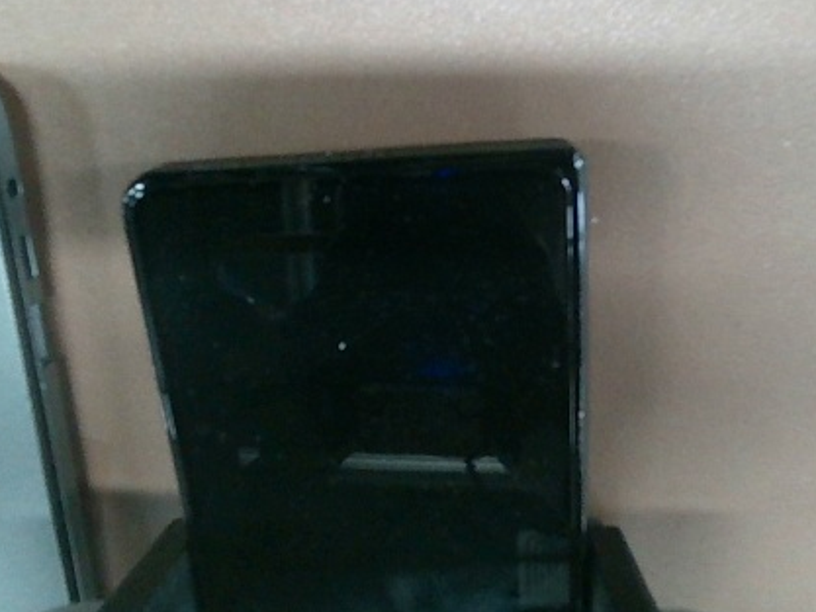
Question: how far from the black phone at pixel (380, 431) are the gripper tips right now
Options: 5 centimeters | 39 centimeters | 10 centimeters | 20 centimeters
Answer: 5 centimeters

